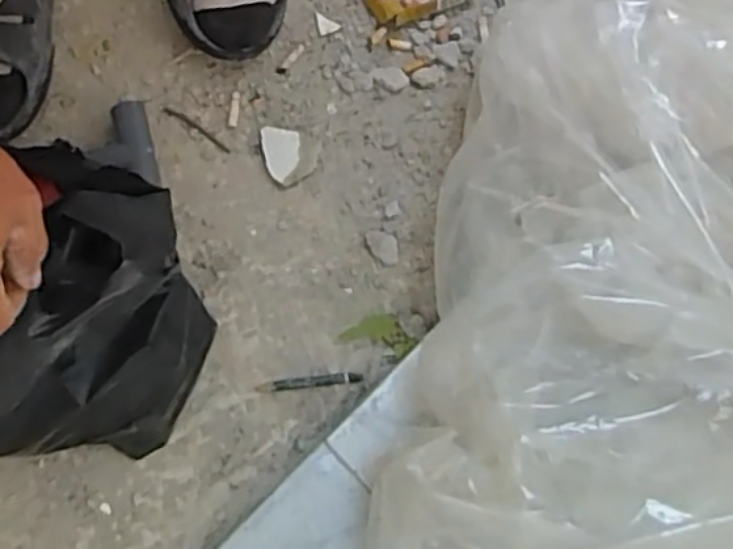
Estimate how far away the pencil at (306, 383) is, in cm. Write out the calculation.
Edge pixels: (259, 388), (364, 377)
Physical span across the view: about 8.7 cm
Span in the image = sqrt((364 - 259)^2 + (388 - 377)^2) = 106 px
Focal length: about 800 px
Distance from the camera = focal length * physical span / span in the image = 800 * 8.7 / 106 = 65.7 cm
